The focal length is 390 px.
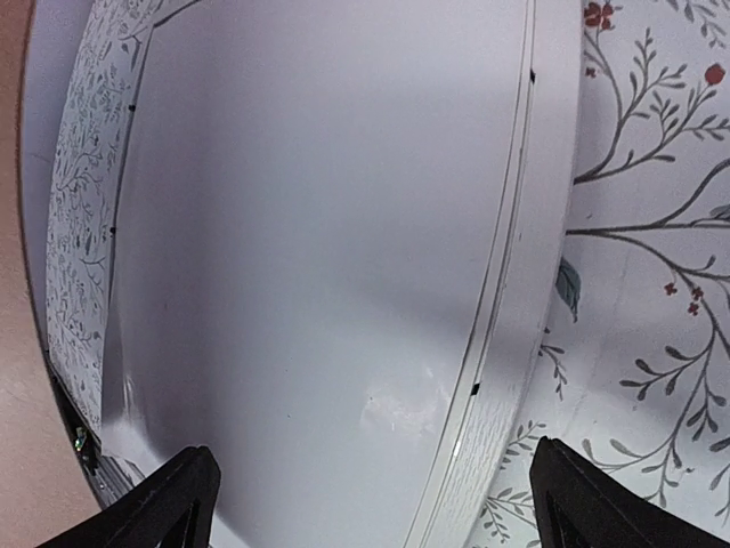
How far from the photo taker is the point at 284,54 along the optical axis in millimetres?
183

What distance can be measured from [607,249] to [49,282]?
72.4cm

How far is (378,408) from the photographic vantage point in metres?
0.158

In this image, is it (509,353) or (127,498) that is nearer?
(127,498)

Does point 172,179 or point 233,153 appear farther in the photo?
point 172,179

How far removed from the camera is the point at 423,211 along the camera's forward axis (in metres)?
0.144

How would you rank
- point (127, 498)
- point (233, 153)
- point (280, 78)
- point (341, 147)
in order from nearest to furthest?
point (127, 498) → point (341, 147) → point (280, 78) → point (233, 153)

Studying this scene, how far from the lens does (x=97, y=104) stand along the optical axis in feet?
1.195

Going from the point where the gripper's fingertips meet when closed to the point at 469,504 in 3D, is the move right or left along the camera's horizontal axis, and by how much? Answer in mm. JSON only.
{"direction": "right", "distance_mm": 38}

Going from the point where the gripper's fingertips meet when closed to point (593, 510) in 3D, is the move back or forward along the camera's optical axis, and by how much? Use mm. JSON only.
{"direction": "back", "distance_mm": 29}

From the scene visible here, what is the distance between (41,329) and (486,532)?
76.7cm

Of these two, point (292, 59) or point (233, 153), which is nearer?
point (292, 59)

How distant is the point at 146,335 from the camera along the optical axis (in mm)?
271

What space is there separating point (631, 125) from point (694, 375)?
0.086 meters

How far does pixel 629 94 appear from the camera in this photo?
0.334 ft

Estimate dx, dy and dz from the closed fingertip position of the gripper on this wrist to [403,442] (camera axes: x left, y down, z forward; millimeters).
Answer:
(-14, 18, 58)

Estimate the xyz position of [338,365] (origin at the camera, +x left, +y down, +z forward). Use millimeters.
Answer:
(13, 41, 168)

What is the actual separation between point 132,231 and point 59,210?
32.2 cm

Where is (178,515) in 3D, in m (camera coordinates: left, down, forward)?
(0.047, 0.060, 0.076)

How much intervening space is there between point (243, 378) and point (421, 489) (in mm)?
114

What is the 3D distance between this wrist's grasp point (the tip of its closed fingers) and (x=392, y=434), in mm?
64

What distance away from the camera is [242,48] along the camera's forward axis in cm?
20.4

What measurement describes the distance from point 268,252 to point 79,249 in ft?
1.180

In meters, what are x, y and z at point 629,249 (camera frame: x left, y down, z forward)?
(-0.085, -0.007, 0.106)

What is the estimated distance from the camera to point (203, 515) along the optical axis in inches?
3.44

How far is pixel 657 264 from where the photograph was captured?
0.101 metres

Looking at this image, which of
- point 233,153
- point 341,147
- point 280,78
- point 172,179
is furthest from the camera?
point 172,179
